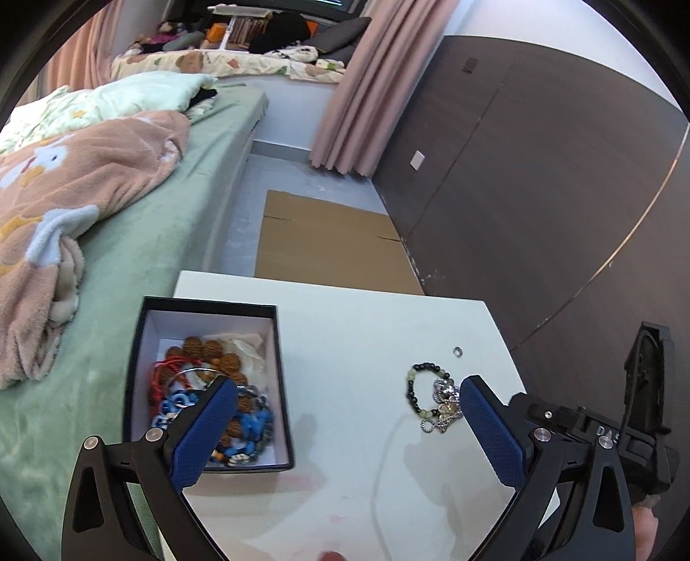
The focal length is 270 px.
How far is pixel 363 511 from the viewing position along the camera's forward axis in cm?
16.4

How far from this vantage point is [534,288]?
0.619 meters

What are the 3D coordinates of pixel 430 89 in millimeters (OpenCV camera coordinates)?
(460, -1163, 1074)

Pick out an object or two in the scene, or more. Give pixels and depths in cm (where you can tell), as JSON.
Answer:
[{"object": "dark wall panel", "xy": [539, 181], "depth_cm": 58.5}, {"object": "white table", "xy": [345, 328], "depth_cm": 27.7}, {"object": "black box", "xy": [207, 384]}, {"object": "small ring", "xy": [458, 352]}]

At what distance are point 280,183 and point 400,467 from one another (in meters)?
1.384

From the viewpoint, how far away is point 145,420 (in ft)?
0.407

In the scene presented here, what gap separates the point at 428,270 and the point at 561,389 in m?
0.719

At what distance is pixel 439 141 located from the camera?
40.67 inches

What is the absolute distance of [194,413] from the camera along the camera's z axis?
0.242 ft

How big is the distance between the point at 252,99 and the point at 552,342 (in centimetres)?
135.2

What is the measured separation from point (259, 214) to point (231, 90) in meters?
0.655

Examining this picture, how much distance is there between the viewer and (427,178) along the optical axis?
111.8 centimetres

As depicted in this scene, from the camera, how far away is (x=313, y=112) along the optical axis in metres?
1.283

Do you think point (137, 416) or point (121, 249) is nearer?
point (137, 416)

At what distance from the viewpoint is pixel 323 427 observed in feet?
0.666

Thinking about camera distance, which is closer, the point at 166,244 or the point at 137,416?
the point at 137,416

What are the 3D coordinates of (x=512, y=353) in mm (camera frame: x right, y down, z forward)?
(488, 157, 666)

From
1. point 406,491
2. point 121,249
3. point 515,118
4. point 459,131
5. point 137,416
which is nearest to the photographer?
point 137,416
